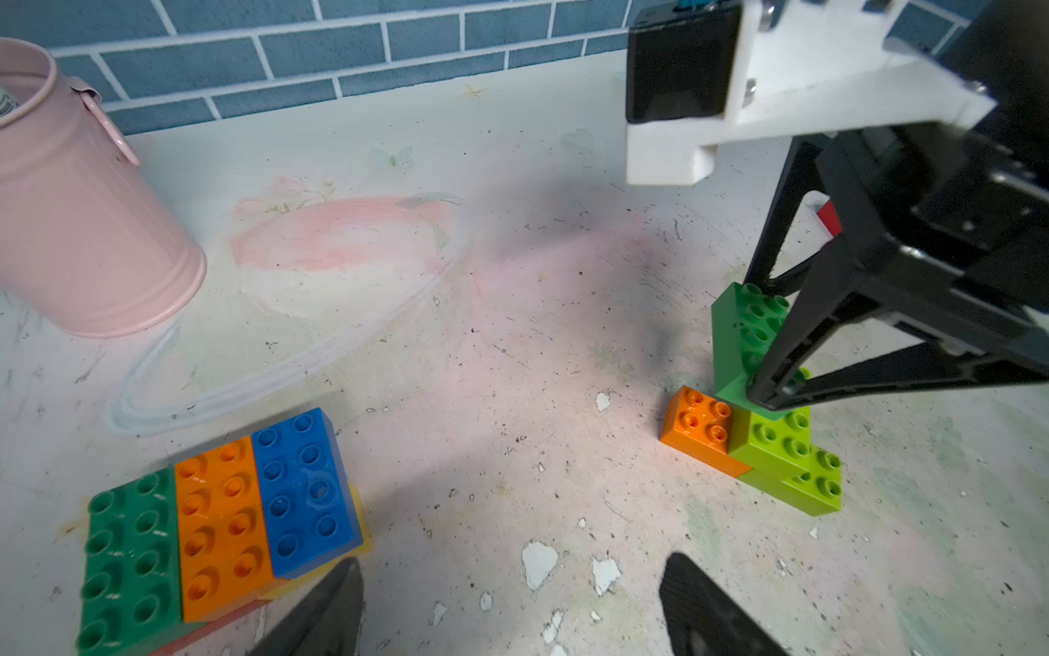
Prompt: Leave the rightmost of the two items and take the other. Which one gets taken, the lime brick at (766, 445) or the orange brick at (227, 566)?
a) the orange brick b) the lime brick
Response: a) the orange brick

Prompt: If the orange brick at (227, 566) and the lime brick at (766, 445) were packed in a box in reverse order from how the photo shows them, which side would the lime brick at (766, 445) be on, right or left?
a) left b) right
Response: a) left

